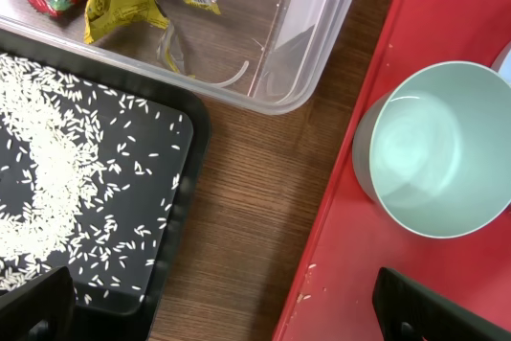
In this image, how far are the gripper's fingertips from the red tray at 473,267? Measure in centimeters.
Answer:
Roughly 28.8 cm
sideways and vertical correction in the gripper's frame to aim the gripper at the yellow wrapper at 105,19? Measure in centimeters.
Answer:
Left 6.9 cm, then up 7.4 cm
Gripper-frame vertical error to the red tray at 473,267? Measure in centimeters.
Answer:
Down 12.3 cm
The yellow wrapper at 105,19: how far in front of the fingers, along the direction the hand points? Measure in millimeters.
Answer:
Roughly 128 mm
